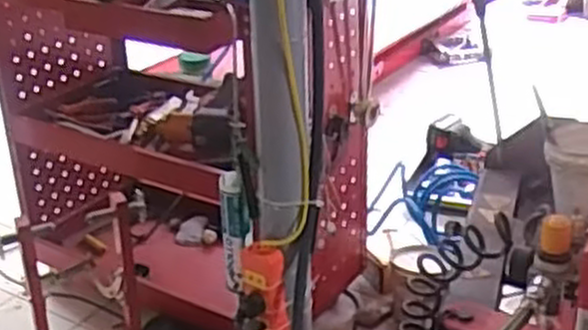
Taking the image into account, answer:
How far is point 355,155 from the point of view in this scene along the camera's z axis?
161.2 cm

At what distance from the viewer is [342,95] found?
1517mm

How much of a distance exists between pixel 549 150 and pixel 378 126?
5.253 ft

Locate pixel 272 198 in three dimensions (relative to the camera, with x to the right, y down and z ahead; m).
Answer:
(-0.032, 0.050, 1.174)

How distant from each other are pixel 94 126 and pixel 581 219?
121.8cm

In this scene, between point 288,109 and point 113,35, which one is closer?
point 288,109

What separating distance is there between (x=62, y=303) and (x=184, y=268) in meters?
0.312

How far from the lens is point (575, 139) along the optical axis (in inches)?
49.76

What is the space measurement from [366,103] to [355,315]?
0.471m

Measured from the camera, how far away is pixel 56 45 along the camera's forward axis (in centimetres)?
179.1

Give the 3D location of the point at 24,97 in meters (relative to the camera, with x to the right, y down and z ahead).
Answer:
(-0.599, -0.151, 1.746)

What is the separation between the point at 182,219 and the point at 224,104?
0.427 m

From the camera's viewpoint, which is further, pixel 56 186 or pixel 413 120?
pixel 413 120

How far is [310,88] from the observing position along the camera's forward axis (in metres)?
1.136

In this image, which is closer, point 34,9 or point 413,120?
point 34,9

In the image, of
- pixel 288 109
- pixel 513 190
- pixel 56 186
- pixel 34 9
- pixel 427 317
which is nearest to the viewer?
pixel 288 109

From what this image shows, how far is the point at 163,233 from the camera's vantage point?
1.944m

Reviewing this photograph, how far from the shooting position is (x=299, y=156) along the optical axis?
3.750ft

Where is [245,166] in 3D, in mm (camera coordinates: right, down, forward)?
(-77, 3, 1256)

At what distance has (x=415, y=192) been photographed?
2.004 meters

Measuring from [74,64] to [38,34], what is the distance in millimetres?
136

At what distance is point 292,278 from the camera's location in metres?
1.205

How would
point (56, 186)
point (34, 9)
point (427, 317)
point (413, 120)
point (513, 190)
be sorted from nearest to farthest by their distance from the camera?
1. point (427, 317)
2. point (513, 190)
3. point (34, 9)
4. point (56, 186)
5. point (413, 120)
